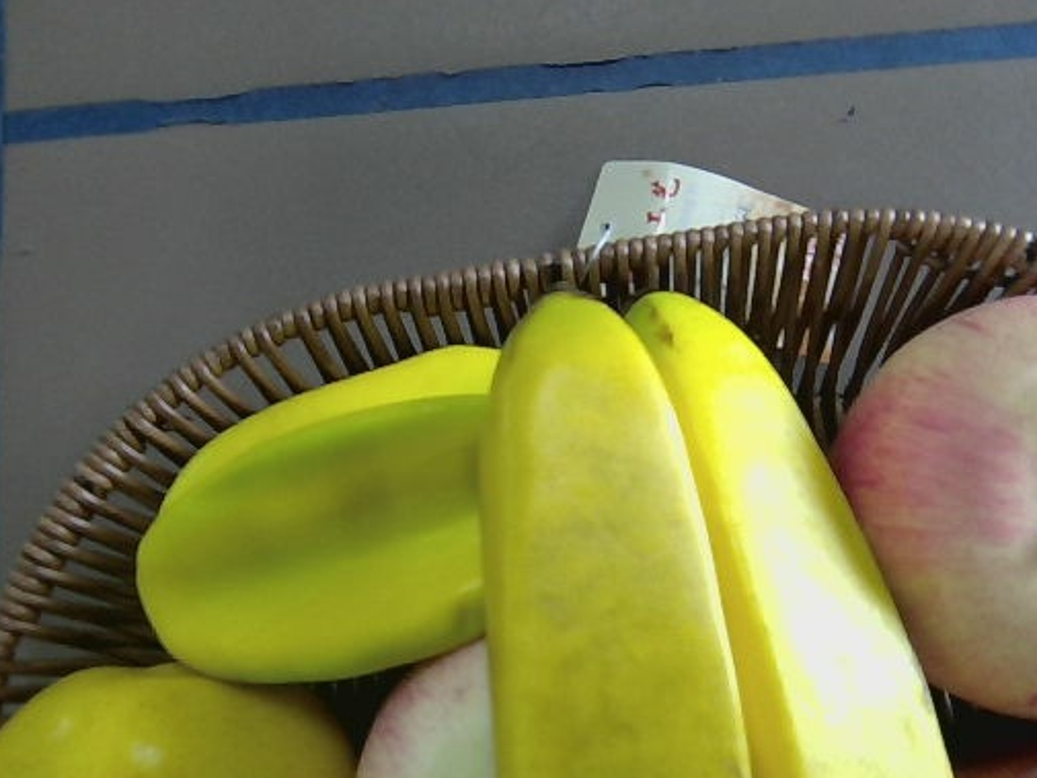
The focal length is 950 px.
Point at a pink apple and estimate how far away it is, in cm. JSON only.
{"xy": [1011, 456], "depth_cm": 16.6}
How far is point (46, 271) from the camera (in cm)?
26.7
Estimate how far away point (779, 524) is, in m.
0.159
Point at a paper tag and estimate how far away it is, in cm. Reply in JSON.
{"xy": [641, 196], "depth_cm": 25.4}
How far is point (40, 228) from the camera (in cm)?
26.8
